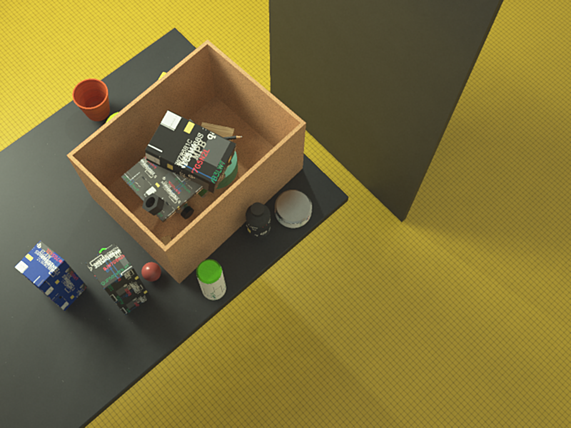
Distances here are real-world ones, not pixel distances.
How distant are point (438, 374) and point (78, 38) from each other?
1.78m

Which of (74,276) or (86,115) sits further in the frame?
(86,115)

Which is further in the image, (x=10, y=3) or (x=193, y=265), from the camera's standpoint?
(x=10, y=3)

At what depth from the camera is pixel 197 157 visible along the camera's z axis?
4.894ft

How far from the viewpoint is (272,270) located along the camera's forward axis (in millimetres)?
2376

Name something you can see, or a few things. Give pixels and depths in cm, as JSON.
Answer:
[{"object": "box", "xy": [190, 151], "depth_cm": 149.3}]

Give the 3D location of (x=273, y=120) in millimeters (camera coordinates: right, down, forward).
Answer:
(-26, -210, 1619)

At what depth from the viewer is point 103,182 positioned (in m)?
1.66

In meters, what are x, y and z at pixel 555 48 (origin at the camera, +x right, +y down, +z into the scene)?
(1.020, -0.624, 2.717)

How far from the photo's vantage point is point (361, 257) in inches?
94.37

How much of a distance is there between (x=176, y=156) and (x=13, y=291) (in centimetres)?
49.0

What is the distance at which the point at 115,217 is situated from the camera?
1616 millimetres

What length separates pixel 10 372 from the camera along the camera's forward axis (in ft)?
5.02

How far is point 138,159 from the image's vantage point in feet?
5.61

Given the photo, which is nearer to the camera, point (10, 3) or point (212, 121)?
point (212, 121)

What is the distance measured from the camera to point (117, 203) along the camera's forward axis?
144.1cm

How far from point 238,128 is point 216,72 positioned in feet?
0.51

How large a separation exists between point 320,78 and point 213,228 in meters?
0.85
